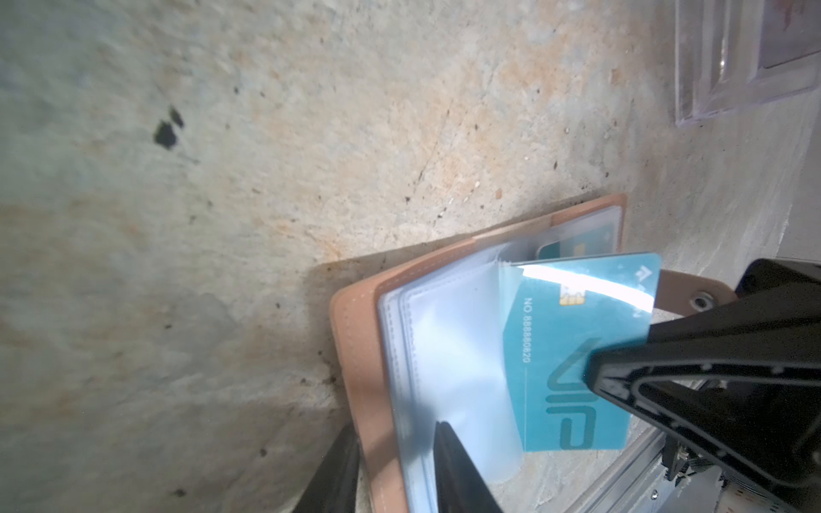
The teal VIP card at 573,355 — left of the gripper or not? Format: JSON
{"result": false}
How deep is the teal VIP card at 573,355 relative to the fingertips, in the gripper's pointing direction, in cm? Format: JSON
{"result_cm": 2.7}
